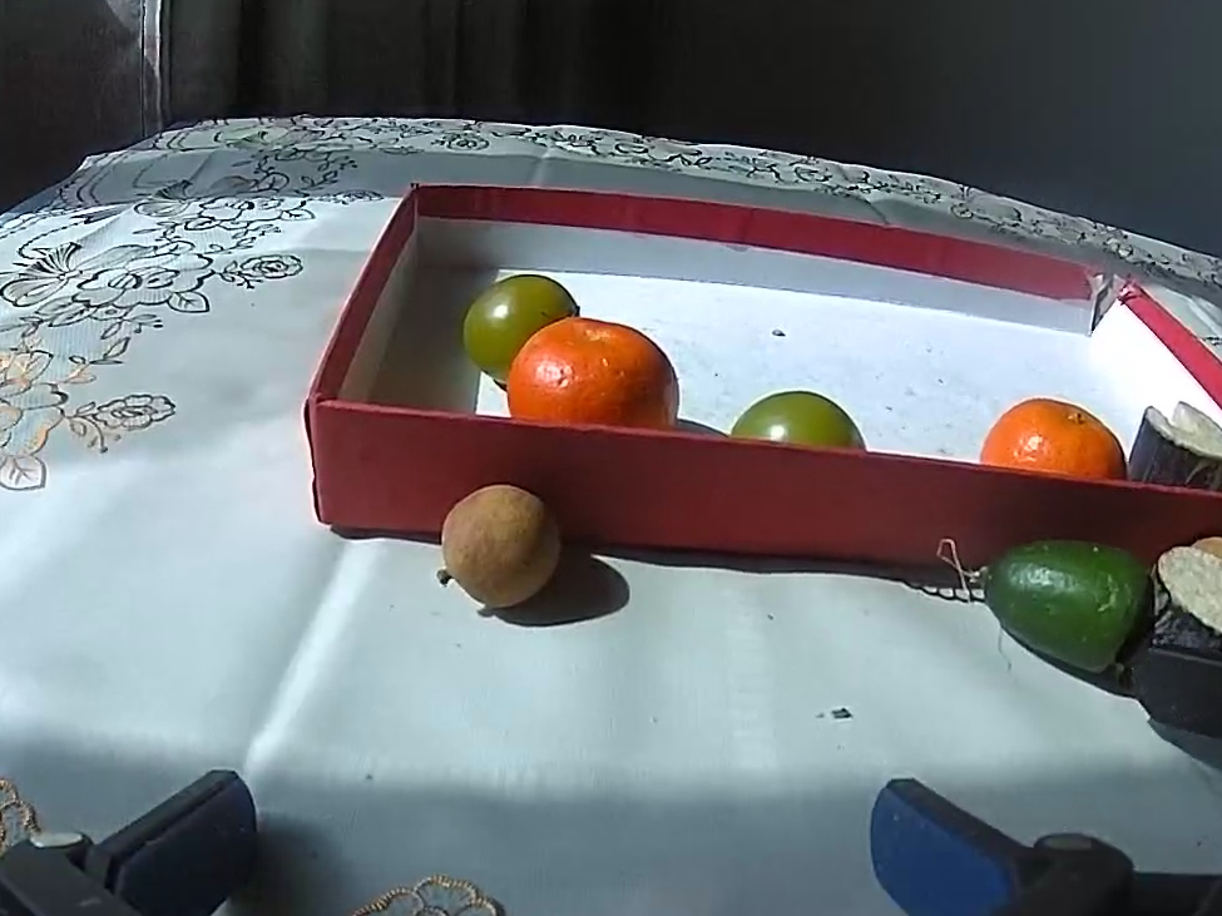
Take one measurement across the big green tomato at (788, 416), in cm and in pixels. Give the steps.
Real size ≈ 2.7 cm
Edges: (746, 411), (855, 425)
Apparent size = √((855 − 746)² + (425 − 411)²) = 110 px
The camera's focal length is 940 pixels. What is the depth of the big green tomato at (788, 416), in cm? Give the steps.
Distance = focal length × real size / apparent size = 940 × 2.7 / 110 = 23.1 cm
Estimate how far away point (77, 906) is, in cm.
7.8
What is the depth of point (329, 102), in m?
0.703
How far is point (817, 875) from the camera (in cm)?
15.0
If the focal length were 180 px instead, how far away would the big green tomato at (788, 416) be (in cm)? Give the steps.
Distance = focal length × real size / apparent size = 180 × 2.7 / 110 = 4.4 cm
